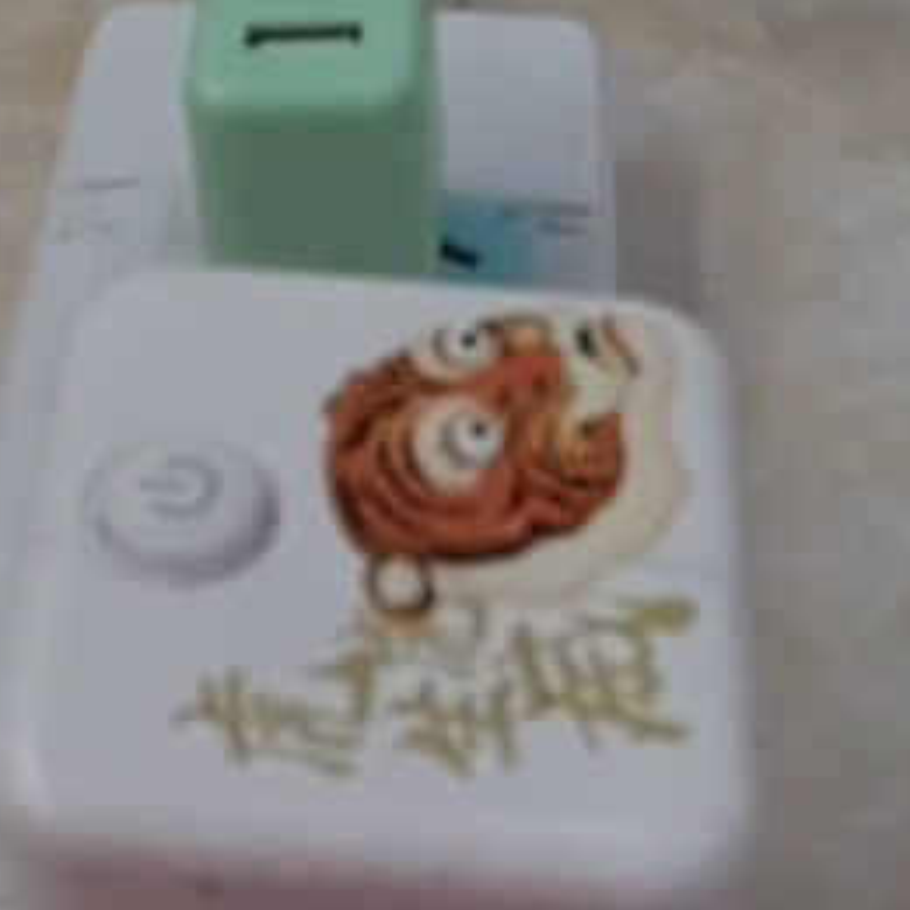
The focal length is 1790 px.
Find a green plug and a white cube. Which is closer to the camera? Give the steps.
Green plug: at (316, 120), depth ≈ 18.5 cm
White cube: at (369, 631), depth ≈ 12.7 cm
Comparison: 12.7 < 18.5
Closer: white cube
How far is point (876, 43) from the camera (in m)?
0.299
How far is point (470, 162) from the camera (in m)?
0.238
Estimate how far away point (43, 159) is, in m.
0.288
